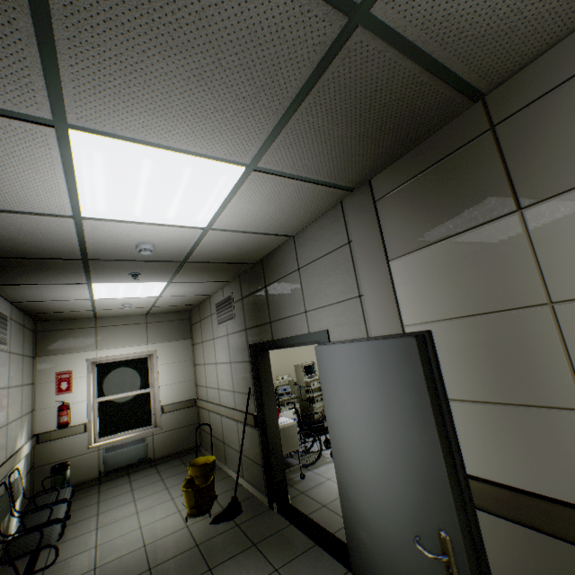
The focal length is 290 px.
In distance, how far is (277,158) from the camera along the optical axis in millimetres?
1870

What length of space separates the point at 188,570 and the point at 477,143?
14.8ft

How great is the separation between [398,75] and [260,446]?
441cm

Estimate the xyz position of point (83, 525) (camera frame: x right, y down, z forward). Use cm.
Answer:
(-298, 346, 419)

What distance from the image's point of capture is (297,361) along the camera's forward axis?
8688 millimetres

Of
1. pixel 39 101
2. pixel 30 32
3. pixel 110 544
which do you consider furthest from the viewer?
pixel 110 544

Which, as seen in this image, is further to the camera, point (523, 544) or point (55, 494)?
point (55, 494)

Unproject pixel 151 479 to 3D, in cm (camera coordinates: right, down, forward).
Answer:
(-260, 366, 548)

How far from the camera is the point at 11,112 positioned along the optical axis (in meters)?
1.29

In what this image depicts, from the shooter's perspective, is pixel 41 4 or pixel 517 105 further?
pixel 517 105

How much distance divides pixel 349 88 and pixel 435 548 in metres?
2.40

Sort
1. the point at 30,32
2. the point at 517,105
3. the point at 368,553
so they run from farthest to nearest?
the point at 368,553
the point at 517,105
the point at 30,32

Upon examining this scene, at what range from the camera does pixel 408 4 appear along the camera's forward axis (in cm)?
109

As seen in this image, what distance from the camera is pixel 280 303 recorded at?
3570 millimetres

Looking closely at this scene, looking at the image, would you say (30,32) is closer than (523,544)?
Yes

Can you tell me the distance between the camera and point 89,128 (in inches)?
55.9

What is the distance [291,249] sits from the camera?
3.34 metres

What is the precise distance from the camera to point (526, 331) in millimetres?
1500

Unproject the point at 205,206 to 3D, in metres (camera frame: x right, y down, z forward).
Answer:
(-0.66, -0.66, 2.32)

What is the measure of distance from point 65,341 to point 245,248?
505 centimetres

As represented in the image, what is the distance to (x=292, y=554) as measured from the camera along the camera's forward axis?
2.96 metres

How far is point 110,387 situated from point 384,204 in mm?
6772

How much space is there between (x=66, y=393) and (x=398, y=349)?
6.74m
